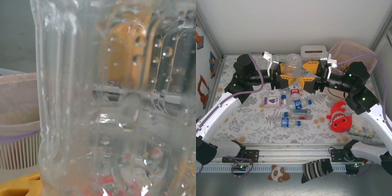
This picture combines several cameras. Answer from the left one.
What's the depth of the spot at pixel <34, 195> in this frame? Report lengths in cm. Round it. 7 centimeters
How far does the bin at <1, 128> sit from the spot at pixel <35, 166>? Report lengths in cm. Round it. 11 centimeters
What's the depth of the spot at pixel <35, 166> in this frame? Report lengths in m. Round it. 0.39 meters
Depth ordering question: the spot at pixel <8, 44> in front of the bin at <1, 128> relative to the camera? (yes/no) No
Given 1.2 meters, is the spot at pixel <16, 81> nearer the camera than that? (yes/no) Yes
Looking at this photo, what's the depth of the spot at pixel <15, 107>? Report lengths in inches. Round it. 22 inches
